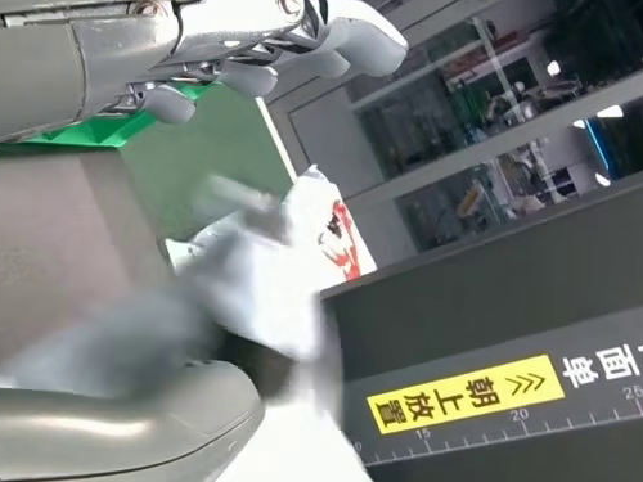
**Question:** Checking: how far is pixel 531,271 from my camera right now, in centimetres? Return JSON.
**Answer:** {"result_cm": 27.3}

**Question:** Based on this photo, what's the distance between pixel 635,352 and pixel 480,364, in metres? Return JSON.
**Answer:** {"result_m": 0.066}

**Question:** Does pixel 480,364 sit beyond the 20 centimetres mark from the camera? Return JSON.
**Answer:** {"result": true}

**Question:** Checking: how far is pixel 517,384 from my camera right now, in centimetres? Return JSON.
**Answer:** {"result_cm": 28.3}

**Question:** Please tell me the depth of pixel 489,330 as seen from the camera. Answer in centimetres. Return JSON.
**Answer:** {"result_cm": 28.3}

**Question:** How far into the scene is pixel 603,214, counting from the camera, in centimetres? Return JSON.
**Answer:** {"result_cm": 25.9}

